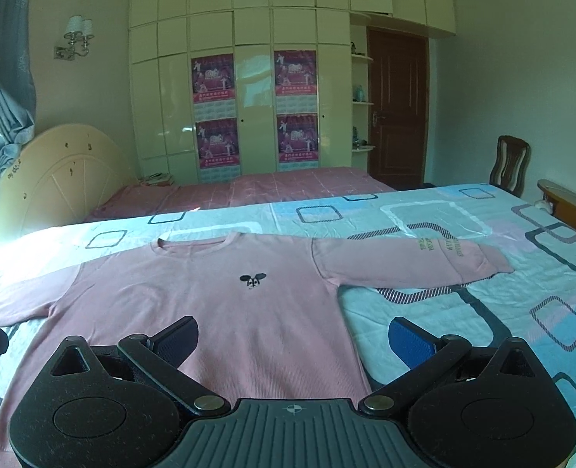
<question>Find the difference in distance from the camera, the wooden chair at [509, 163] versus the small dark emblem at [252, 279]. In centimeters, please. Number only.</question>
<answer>140.7</answer>
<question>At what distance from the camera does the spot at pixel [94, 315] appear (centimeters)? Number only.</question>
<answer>34.8</answer>
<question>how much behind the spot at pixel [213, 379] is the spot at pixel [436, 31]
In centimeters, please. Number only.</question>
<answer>187.9</answer>
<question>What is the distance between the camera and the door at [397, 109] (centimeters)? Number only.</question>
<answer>279.1</answer>
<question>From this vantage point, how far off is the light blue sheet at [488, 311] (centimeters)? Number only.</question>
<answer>33.1</answer>
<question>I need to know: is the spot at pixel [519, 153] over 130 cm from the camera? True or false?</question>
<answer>true</answer>
